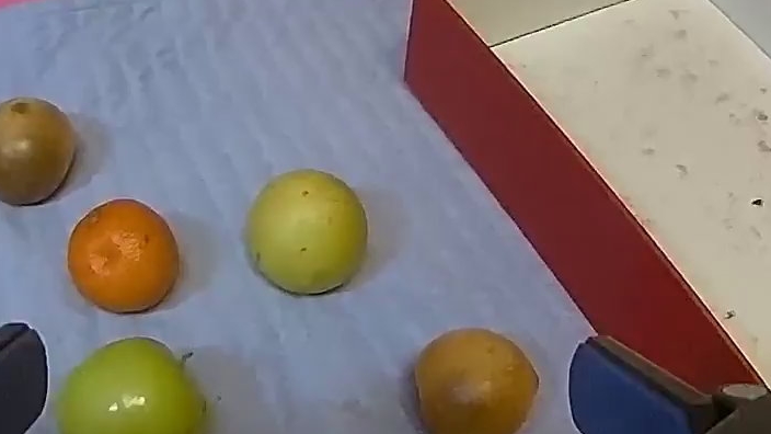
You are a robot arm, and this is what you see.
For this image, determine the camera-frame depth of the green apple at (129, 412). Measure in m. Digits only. 0.238
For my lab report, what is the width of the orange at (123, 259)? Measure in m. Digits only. 0.042
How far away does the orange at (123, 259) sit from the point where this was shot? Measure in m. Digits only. 0.290
